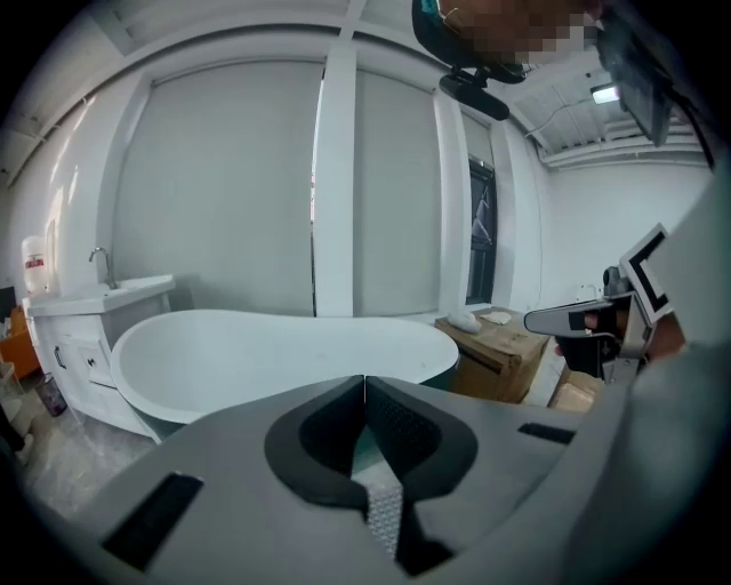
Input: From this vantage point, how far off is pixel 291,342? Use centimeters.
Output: 85.2
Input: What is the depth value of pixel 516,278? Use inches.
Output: 60.1
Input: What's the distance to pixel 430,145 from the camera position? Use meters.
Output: 1.134
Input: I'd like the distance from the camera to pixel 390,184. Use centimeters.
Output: 110.2
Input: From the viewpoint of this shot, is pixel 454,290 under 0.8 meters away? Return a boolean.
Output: False
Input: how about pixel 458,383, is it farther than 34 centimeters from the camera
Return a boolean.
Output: True
